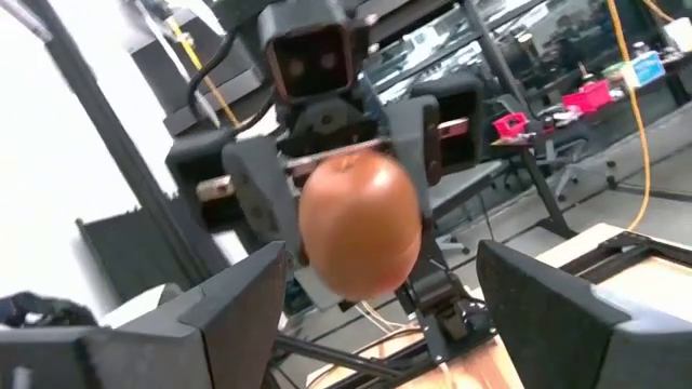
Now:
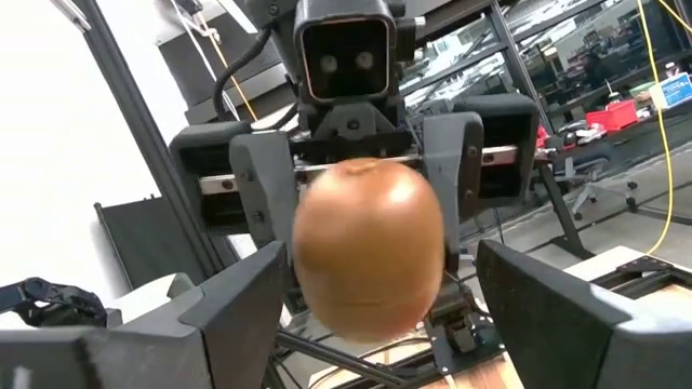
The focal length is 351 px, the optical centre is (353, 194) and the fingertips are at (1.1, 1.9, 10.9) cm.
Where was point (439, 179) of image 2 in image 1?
[407, 158]
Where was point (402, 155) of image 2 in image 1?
[371, 139]
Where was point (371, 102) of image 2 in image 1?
[340, 97]
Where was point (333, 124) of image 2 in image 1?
[309, 121]
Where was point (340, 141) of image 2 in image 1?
[316, 135]
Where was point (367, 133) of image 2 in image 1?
[339, 125]
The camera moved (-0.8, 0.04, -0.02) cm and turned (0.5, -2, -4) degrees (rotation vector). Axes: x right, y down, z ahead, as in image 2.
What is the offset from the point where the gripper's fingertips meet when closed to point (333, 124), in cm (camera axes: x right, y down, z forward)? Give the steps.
Same point in image 1: (309, 121)
Lens distortion: small
Without the rotation = (309, 121) rotated by (-0.5, 2, 4) degrees = (327, 122)
Disparity in x = 327 − 333 = -6 px, too small to triangulate
Depth ≈ 17.3 cm
Right of the camera = (x − centre x) × depth / focal length = (333 − 353) × 17.3 / 351 = -1.0 cm
Down from the camera = (y − centre y) × depth / focal length = (124 − 194) × 17.3 / 351 = -3.5 cm
From the fingertips = (right, down, depth) − fingertips = (-1.0, -3.5, 17.3) − (1.1, 1.9, 10.9) = (-2.1, -5.4, 6.4) cm
Between the fingers? no
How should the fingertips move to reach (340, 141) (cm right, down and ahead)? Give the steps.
Same point in image 1: (316, 135)
Lens distortion: small
Without the rotation = (316, 135) rotated by (-0.5, 2, 4) degrees = (332, 136)
Disparity in x = 332 − 340 = -8 px, too small to triangulate
Depth ≈ 17.4 cm
Right of the camera = (x − centre x) × depth / focal length = (340 − 353) × 17.4 / 351 = -0.6 cm
Down from the camera = (y − centre y) × depth / focal length = (141 − 194) × 17.4 / 351 = -2.6 cm
From the fingertips = (right, down, depth) − fingertips = (-0.6, -2.6, 17.4) − (1.1, 1.9, 10.9) = (-1.7, -4.5, 6.5) cm
Between the fingers? no
